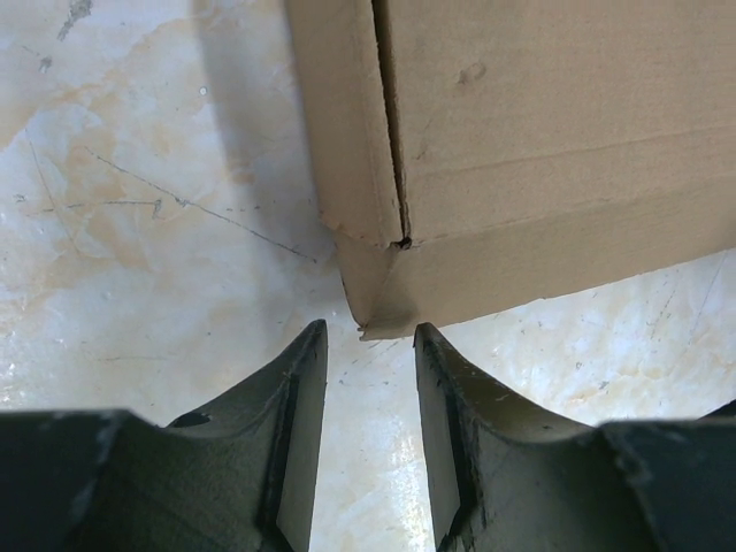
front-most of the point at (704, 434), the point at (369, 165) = point at (704, 434)
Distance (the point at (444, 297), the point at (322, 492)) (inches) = 4
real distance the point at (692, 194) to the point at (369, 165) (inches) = 5
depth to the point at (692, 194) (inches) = 6
